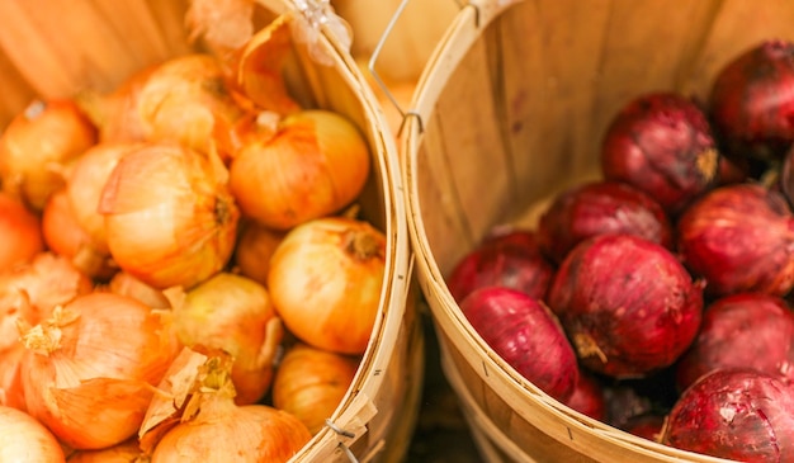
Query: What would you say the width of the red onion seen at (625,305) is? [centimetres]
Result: About 7.8 centimetres
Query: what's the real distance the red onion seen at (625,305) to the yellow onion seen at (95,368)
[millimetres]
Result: About 266 millimetres
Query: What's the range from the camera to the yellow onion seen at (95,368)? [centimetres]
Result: About 50.3 centimetres
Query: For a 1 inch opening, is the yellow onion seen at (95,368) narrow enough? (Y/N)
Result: N
